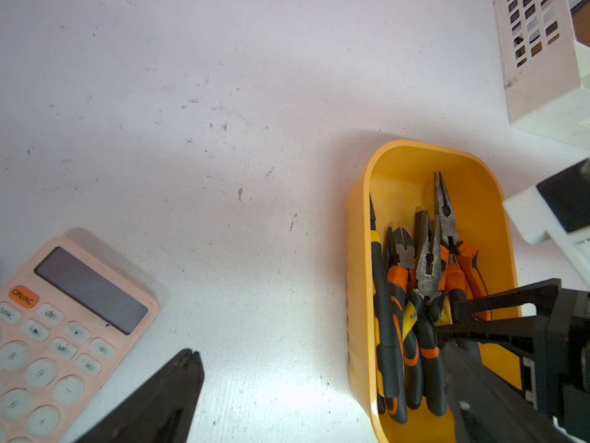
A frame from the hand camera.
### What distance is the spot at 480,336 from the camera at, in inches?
The spot at 480,336 sits about 7 inches away.

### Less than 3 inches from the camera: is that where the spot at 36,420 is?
no

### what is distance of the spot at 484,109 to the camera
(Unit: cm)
35 centimeters or so.

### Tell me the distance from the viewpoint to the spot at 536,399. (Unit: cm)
14 centimeters.

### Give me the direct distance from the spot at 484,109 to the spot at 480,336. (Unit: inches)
Just about 13 inches.

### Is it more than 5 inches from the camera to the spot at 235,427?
yes

